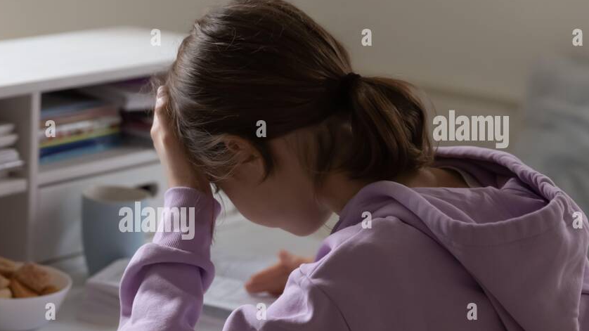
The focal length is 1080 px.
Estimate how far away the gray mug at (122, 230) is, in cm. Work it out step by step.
Edge pixels: (95, 187), (95, 273)
Physical size ≈ 13.9 cm
Size in the image = 273 - 187 = 86 px
Distance from the camera = focal length * physical size / size in the image = 1080 * 13.9 / 86 = 174.6 cm
